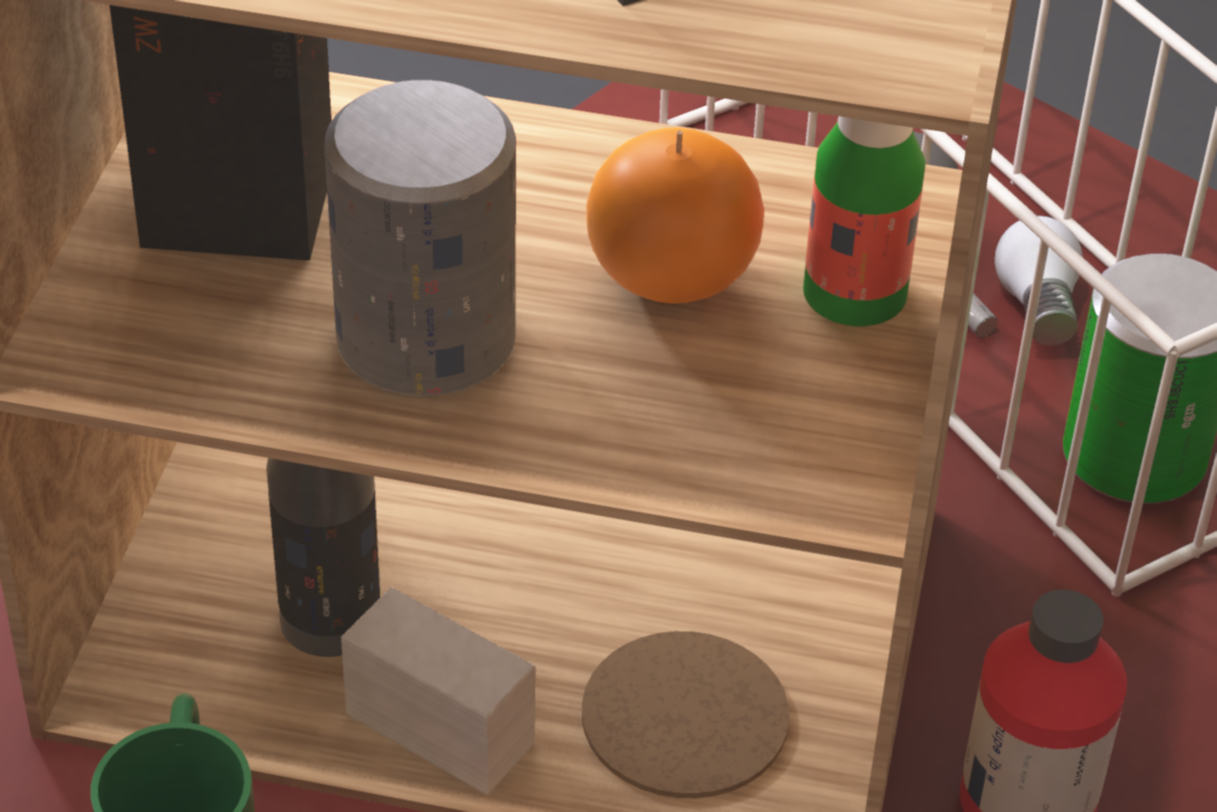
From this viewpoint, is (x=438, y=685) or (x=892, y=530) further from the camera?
(x=438, y=685)

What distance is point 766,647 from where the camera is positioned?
129.1 centimetres

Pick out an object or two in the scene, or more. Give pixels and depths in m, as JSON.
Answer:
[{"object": "can", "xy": [422, 236], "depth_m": 1.036}, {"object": "bottle", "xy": [322, 551], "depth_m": 1.228}]

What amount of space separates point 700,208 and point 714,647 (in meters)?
0.269

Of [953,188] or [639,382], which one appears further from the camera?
[953,188]

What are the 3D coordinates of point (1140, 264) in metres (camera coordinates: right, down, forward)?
(0.262, -0.069, 1.337)

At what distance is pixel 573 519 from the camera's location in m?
1.347

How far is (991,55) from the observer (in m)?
0.920

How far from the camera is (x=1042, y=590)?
1.329 m

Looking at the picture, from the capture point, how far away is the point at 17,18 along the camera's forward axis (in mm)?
1066

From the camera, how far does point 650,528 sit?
1344 mm

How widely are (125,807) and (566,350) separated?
278 mm

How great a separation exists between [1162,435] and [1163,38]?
0.680ft

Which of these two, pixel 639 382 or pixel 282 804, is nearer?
pixel 639 382

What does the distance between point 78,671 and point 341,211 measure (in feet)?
1.089

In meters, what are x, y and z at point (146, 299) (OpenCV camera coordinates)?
(-0.193, -0.045, 1.138)

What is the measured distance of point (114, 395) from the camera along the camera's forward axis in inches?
43.19

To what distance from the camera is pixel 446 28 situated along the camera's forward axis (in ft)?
3.032
